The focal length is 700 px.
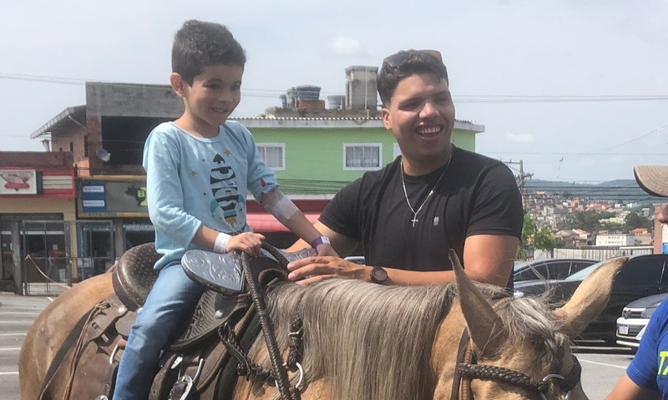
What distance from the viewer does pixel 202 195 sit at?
9.48ft

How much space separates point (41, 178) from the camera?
81.8ft

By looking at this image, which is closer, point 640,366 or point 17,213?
point 640,366

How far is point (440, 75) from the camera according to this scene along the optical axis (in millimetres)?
2766

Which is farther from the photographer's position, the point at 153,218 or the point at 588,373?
the point at 588,373

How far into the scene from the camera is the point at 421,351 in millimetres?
2029

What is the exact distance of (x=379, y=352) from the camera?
2.09 m

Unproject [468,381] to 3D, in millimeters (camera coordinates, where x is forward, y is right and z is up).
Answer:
(1821, 350, -474)

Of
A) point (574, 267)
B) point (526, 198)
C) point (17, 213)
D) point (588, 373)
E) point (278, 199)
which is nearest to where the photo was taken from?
point (278, 199)

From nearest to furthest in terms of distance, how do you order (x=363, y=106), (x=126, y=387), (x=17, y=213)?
(x=126, y=387) → (x=17, y=213) → (x=363, y=106)

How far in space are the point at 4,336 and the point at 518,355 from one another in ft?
46.0

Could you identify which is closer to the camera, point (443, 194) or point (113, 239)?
point (443, 194)

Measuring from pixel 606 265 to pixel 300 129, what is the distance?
27.0 meters

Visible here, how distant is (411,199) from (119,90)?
27153 mm

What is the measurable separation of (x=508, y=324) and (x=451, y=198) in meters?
0.93

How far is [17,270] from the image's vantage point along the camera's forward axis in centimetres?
2502

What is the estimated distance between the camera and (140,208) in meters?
26.4

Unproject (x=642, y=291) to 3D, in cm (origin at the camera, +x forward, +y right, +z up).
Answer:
(1380, 611, -182)

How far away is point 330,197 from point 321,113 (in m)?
4.25

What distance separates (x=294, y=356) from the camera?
2.29m

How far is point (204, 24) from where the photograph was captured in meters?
2.98

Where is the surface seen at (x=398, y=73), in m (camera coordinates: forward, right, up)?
(2.78, 0.26, 0.50)

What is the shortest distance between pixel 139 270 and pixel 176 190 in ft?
2.54
